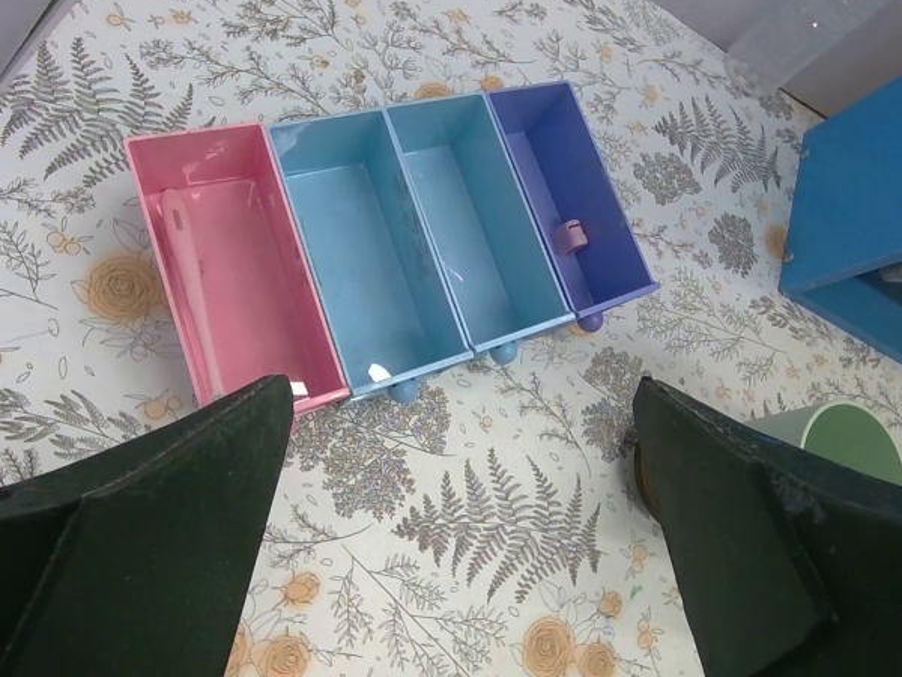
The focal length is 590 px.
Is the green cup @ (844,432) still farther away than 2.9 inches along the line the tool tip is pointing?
yep
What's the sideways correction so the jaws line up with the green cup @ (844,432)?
right: 9.2 inches
